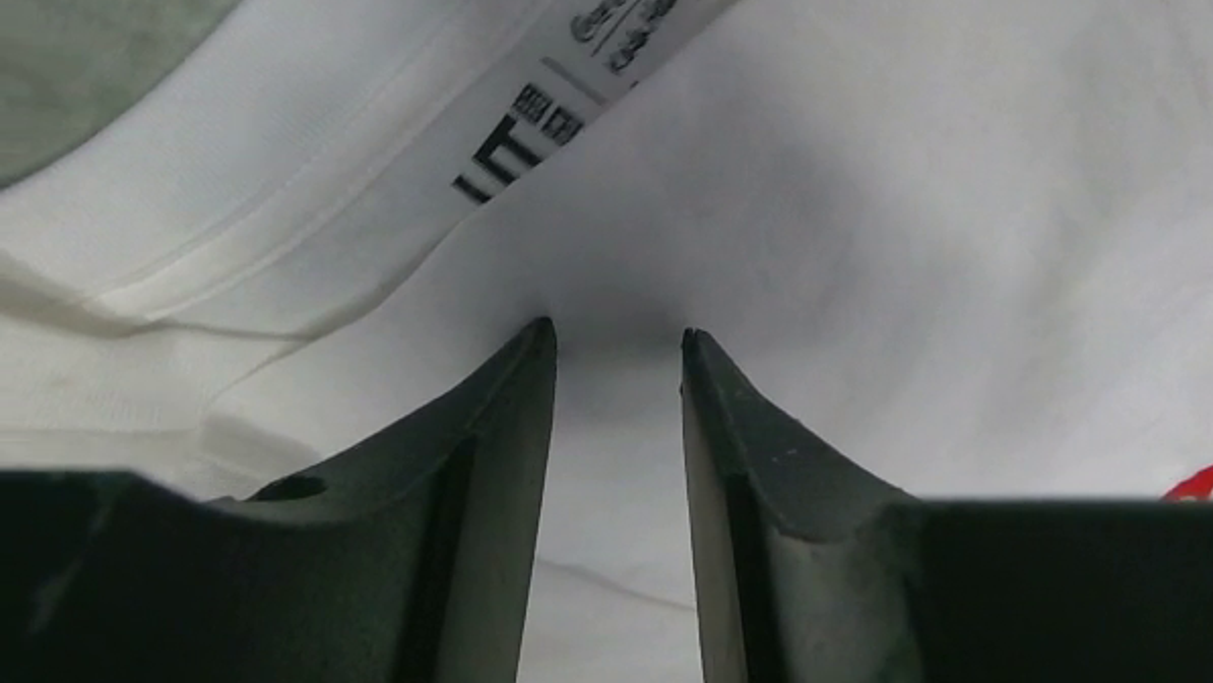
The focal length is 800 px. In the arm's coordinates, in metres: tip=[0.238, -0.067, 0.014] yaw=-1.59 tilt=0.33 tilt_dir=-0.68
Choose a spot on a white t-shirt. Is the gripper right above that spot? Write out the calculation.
White t-shirt: at (968, 183)
Spot straight below the gripper: (610, 320)
Error right in the picture ≈ 0.070 m
Error up in the picture ≈ 0.023 m
Picture right, in the arm's axes = (cos(yaw), sin(yaw)) = (cos(-1.59), sin(-1.59)) = (-0.019, -1.000)
Picture up, in the arm's axes = (-sin(yaw), cos(yaw)) = (1.000, -0.019)
Move = error right · picture right + error up · picture up = 0.070 · (-0.019, -1.000) + 0.023 · (1.000, -0.019) = (0.022, -0.070) m
Goal = tip + move = (0.238, -0.067) + (0.022, -0.070) = (0.260, -0.137) m
Distance to move = √(0.022² + (-0.070)²) = 0.073 m
Lined up (within 0.02 m)? 0.073 ≥ 0.02, so no
